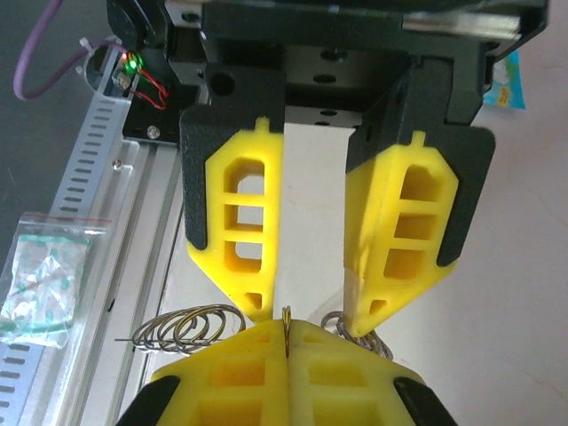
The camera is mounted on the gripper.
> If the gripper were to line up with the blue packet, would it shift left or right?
right
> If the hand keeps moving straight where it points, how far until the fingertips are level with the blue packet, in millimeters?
349
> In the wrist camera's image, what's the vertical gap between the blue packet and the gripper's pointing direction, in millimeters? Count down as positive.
-17
